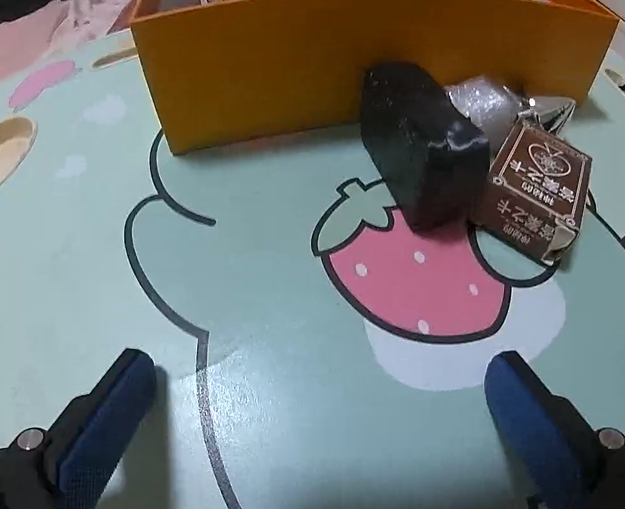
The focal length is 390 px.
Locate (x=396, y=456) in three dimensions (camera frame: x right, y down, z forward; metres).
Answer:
(0.024, 0.059, 0.102)

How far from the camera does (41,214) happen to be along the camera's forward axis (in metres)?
0.153

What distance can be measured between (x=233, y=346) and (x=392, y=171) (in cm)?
8.6

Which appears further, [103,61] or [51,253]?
[103,61]

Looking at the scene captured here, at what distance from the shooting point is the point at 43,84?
21.8cm

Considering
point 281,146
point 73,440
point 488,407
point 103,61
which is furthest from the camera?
point 103,61

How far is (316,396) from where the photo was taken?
11.3 centimetres

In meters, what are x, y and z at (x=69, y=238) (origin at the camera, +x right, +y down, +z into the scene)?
(-0.104, -0.006, 0.145)

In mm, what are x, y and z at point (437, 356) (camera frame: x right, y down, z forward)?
(40, 33, 119)

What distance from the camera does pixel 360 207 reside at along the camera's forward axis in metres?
0.151

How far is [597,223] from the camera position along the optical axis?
0.145 meters

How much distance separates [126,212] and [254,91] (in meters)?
0.073

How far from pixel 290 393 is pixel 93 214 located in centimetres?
11.3

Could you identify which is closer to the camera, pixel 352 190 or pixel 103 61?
pixel 352 190

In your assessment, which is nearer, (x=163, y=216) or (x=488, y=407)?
(x=488, y=407)

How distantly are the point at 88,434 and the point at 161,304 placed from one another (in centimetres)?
6.3

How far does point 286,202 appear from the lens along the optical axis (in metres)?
0.152

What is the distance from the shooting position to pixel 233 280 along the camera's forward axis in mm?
135

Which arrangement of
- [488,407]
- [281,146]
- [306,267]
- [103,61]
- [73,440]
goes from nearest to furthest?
[73,440] → [488,407] → [306,267] → [281,146] → [103,61]

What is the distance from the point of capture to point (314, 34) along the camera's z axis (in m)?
0.132

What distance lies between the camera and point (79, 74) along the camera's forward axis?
0.220 meters

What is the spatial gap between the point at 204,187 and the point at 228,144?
0.027 m
